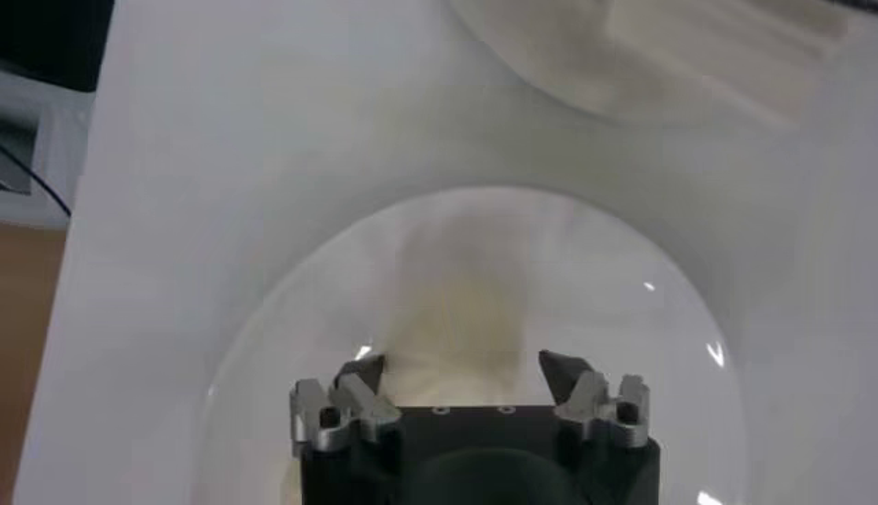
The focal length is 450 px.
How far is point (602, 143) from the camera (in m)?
0.28
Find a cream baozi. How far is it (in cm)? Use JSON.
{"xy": [460, 309], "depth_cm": 25.3}
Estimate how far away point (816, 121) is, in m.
0.31
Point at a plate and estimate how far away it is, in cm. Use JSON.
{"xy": [672, 330], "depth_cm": 26.8}
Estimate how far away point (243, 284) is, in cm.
23.6
